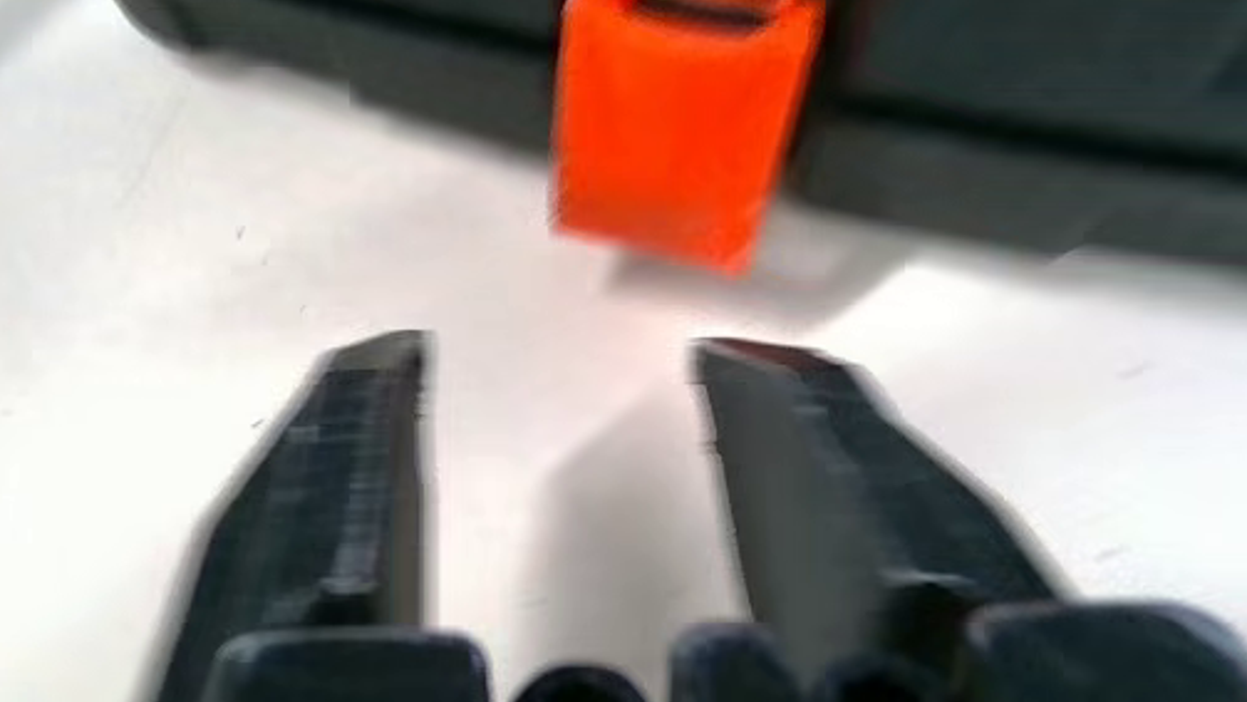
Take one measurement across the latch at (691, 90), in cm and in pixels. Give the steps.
Actual span ≈ 2.9 cm
Edge pixels: (558, 55), (797, 118)
Span in the image = √((797 − 558)² + (118 − 55)²) = 247 px
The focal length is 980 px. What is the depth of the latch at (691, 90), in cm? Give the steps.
Depth = focal length × actual span / span in the image = 980 × 2.9 / 247 = 11.5 cm
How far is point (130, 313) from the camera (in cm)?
15.4
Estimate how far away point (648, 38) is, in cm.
10.7
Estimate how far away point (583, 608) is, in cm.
11.7
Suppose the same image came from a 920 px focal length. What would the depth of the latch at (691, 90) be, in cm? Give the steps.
Depth = focal length × actual span / span in the image = 920 × 2.9 / 247 = 10.8 cm
